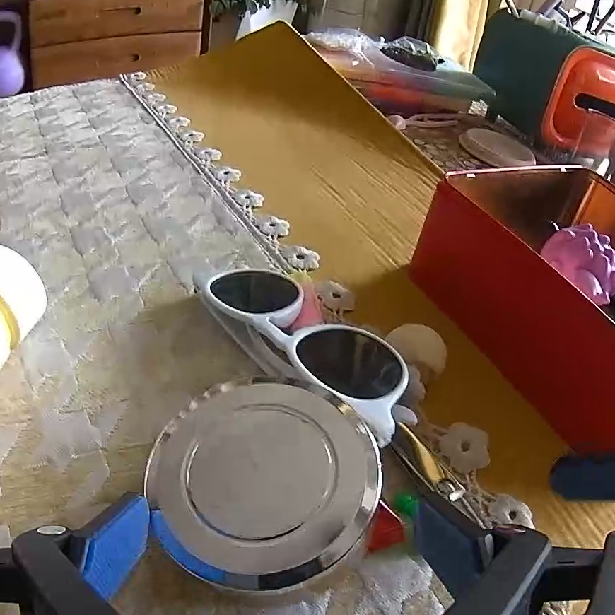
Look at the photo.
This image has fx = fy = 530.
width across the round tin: 74 millimetres.
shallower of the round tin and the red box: The round tin.
